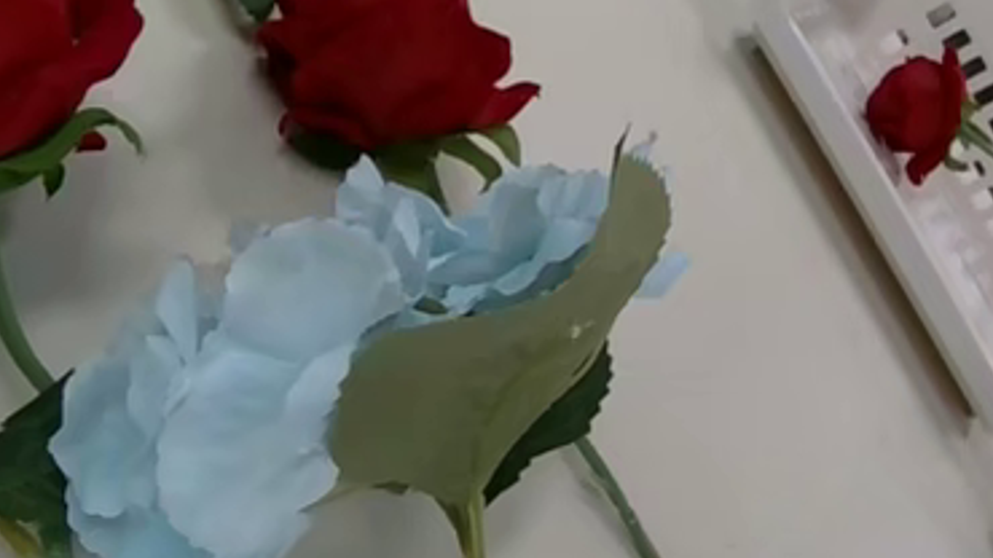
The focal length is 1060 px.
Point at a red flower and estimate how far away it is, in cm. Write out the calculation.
Location: (924, 108)
Endpoints: (884, 143), (964, 80)
Span in the image = √((964 − 884)² + (143 − 80)²) = 102 px
True span ≈ 6.8 cm
Depth = focal length × true span ÷ span in the image = 1060 × 6.8 ÷ 102 = 70.7 cm
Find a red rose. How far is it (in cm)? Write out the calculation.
Location: (395, 44)
Endpoints: (288, 107), (471, 18)
Span in the image = √((471 − 288)² + (107 − 18)²) = 203 px
True span ≈ 6.4 cm
Depth = focal length × true span ÷ span in the image = 1060 × 6.4 ÷ 203 = 33.4 cm
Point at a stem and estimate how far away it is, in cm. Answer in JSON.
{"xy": [642, 545], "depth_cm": 38.7}
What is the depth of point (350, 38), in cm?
31.6
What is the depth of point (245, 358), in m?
0.197
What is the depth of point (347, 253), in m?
0.209
